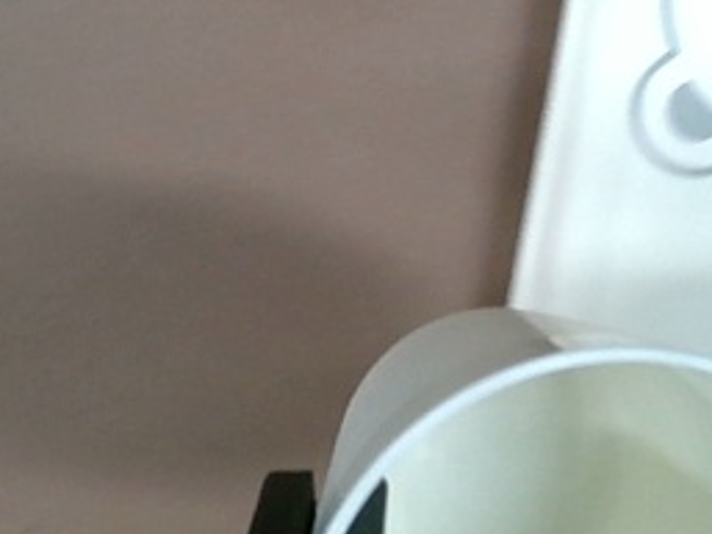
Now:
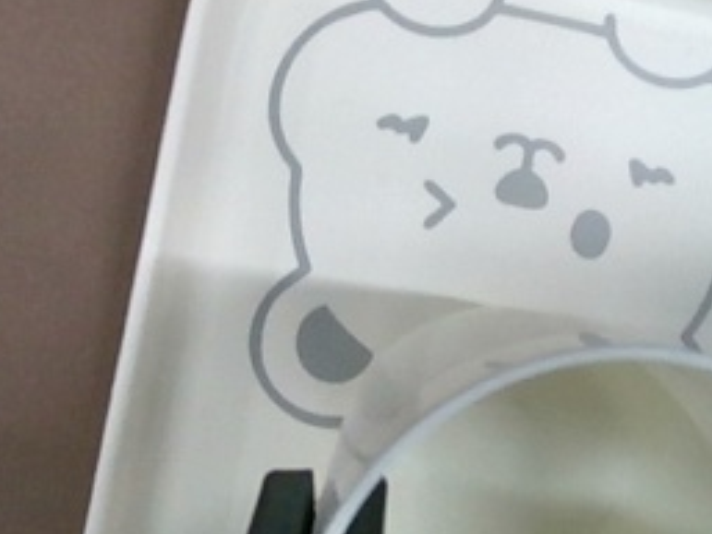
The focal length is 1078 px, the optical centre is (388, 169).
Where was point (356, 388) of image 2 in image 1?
out of view
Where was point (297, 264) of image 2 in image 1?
[669, 48]
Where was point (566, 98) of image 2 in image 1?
out of view
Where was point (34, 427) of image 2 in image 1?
[467, 178]
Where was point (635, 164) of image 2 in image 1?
out of view
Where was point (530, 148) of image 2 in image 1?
out of view
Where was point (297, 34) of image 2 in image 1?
out of view
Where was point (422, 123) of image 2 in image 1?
out of view
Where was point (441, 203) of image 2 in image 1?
out of view
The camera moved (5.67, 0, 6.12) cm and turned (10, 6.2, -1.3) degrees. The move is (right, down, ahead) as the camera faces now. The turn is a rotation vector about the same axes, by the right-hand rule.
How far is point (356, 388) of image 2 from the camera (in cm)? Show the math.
Same point in image 1: out of view, so can't triangulate
Depth ≈ 20.7 cm
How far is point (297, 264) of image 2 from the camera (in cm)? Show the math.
Same point in image 1: (669, 48)
Lens distortion: small
Without the rotation = (669, 48) rotated by (-10, -6.2, 1.3) degrees = (547, 242)
Disparity in x = 547 - 297 = 250 px
Pixels from centre = 547 - 388 = 159 px
Depth = (focal length · move right - pixels from centre · move ahead) / disparity = (1078 · 5.67 - 159 · 6.12) / 250 = (6112.26 - 973.08) / 250 = 5139.18 / 250 = 20.6 cm
